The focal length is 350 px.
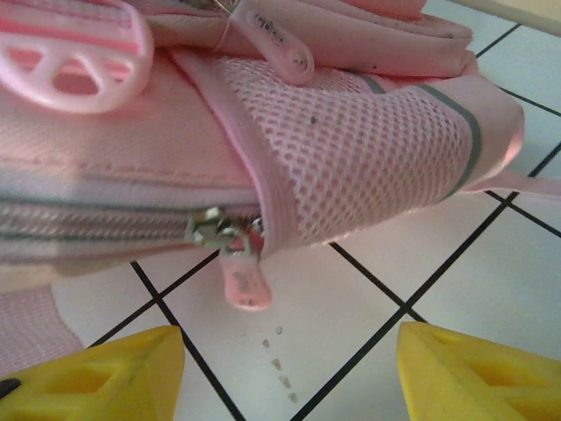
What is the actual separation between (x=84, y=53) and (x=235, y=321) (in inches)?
5.97

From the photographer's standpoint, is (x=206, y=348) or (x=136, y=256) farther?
(x=206, y=348)

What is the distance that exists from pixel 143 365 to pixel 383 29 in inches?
6.31

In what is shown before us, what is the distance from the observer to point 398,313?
0.185 m

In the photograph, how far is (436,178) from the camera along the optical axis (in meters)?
0.114

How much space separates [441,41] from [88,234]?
19.0 centimetres

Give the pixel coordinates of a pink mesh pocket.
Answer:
(377, 149)

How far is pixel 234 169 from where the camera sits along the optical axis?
0.265 feet

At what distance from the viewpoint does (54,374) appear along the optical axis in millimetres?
67

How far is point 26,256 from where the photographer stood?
6.6 cm

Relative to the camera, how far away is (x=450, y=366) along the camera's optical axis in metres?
0.066

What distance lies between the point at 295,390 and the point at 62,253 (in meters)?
0.136

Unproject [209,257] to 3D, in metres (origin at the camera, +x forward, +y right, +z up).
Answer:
(0.216, -0.044, -0.027)

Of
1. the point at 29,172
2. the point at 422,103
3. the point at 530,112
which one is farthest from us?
the point at 530,112

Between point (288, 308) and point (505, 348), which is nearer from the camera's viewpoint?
point (505, 348)

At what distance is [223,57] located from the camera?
0.359 feet

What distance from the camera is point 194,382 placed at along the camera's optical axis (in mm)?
174

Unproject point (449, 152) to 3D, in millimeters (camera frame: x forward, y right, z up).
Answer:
(114, 56, 21)
